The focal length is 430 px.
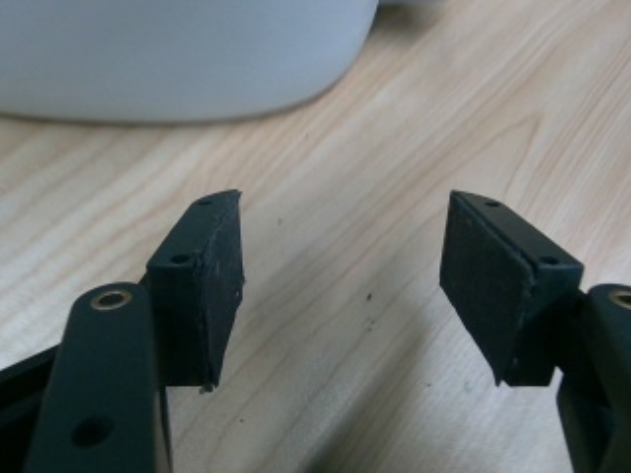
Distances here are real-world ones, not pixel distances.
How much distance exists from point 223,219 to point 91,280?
0.05m

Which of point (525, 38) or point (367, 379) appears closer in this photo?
point (367, 379)

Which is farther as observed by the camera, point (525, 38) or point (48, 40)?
point (525, 38)

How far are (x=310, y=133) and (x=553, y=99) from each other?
0.302ft

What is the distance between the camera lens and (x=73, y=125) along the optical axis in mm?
138

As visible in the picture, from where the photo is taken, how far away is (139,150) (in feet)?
0.44

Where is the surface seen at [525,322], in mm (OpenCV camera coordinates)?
(34, 14, 69)

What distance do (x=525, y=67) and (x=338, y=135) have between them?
83mm

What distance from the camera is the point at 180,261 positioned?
7.4 centimetres

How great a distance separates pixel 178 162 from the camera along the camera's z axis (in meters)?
0.13

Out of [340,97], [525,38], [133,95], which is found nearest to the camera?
[133,95]

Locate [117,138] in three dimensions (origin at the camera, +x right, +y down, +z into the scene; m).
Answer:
(-0.064, -0.032, 0.137)

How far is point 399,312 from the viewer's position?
115mm

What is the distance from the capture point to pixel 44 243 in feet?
0.39

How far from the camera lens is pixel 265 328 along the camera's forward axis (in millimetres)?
110

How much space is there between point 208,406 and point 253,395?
0.036 ft

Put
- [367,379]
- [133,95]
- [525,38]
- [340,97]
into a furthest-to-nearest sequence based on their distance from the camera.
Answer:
[525,38] → [340,97] → [133,95] → [367,379]

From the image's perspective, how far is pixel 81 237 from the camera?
12.0cm

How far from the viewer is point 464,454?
98mm

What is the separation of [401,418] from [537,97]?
4.96 inches

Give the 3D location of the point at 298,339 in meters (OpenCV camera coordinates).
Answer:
(-0.004, 0.027, 0.109)

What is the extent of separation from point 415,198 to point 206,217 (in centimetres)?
7.0

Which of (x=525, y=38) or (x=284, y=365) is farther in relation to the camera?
(x=525, y=38)
